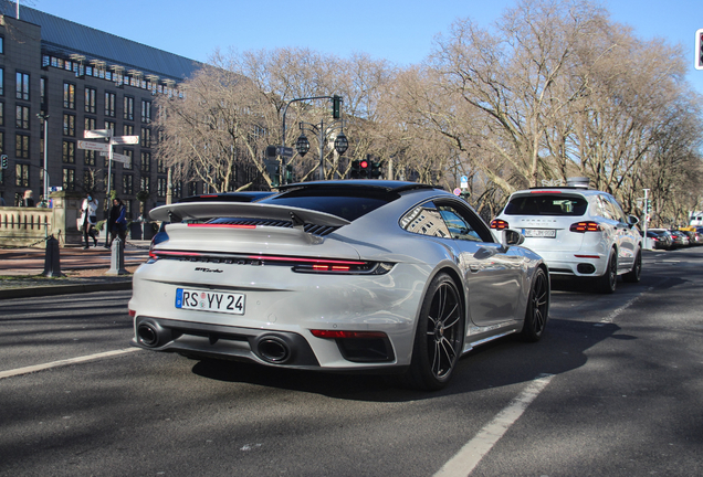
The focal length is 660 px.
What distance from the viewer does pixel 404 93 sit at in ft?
106

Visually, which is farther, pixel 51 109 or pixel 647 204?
pixel 51 109

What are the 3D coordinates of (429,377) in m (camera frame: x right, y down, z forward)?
(0.48, 0.85, 4.04)

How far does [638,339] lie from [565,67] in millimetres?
26453

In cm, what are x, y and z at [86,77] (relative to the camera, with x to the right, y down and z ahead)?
(-3034, -1843, 7519)

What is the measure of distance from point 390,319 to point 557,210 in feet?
25.7

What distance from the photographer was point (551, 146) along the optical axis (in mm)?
38625

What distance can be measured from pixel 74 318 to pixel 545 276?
16.6ft

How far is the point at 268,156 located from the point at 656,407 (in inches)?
820

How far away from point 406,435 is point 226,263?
4.58 feet

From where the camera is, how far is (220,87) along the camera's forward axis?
40.5 metres

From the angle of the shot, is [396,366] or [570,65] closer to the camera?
[396,366]

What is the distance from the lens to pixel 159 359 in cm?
493

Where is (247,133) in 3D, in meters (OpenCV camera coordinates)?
(-6.88, -6.95, 43.22)

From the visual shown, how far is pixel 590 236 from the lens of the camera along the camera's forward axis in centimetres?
1034

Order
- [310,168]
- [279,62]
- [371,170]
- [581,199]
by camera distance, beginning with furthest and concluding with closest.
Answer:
[310,168] > [279,62] > [371,170] > [581,199]

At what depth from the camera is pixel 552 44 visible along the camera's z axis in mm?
29578

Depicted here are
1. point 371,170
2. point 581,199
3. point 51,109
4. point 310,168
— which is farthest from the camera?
point 51,109

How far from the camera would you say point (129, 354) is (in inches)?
200

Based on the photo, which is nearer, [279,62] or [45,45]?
[279,62]

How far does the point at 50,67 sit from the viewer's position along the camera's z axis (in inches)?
2761

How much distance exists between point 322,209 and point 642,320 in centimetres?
511

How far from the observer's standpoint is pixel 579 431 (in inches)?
136
